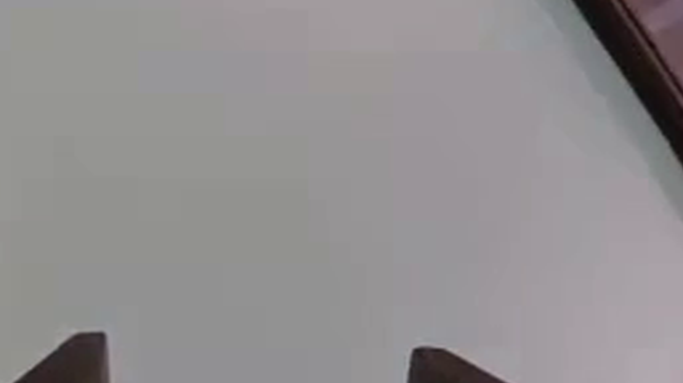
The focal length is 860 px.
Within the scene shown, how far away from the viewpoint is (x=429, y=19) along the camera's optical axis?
36.1 centimetres

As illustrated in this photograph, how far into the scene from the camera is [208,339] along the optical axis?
0.701 ft

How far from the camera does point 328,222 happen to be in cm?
26.5

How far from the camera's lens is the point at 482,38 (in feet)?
1.272

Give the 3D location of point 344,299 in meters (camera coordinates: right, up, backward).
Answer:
(0.000, -0.032, -0.257)

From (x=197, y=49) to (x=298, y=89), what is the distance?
0.132 ft

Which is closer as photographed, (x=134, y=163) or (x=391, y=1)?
(x=134, y=163)

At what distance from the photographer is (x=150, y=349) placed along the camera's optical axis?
7.85 inches

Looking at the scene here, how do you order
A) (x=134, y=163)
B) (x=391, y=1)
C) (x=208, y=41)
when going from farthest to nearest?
1. (x=391, y=1)
2. (x=208, y=41)
3. (x=134, y=163)

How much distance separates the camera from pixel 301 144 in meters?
0.272

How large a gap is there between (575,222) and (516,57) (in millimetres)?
79

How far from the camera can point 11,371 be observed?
0.563 feet

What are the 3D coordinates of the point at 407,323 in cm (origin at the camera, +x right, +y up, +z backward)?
(1.9, -4.1, -27.2)

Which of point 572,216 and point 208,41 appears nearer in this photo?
point 208,41

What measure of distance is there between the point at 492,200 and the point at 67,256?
0.615 feet

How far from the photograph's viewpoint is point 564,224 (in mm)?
370

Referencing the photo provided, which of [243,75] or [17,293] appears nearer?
[17,293]

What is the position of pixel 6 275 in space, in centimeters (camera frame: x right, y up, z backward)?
(-7.3, -1.8, -18.0)

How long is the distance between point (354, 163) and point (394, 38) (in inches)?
2.79

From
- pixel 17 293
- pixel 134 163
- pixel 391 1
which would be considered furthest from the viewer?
pixel 391 1

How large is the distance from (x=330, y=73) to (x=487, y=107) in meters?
0.092

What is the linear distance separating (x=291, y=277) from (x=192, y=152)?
1.75 inches

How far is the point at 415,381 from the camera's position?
0.102m
